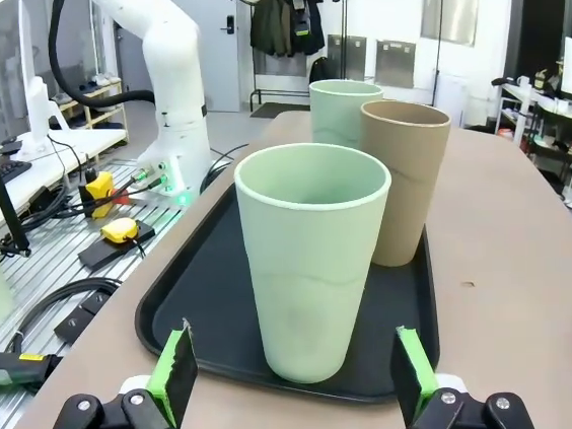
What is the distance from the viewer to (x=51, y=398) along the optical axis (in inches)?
9.04

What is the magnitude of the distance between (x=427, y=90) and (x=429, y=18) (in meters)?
0.815

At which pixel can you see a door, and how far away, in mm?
(224,71), 3838 mm

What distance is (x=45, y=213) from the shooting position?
26.39 inches

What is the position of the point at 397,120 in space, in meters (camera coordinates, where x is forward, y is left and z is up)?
(0.358, -0.114, 0.098)

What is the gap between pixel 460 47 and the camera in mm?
3372

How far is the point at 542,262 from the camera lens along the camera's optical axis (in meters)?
0.377

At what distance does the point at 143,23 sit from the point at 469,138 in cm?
73.3

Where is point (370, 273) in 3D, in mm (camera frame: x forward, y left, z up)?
(367, -87, -60)

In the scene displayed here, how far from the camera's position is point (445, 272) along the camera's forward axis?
370 millimetres

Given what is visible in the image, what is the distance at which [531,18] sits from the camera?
3022mm

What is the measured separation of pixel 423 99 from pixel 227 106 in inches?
86.92

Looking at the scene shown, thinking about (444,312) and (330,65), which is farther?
(330,65)

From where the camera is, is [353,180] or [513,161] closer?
[353,180]

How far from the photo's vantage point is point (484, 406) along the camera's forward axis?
8.4 centimetres

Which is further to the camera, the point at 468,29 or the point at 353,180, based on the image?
the point at 468,29

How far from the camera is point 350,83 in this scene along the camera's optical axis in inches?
17.27

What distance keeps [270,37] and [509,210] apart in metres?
3.587
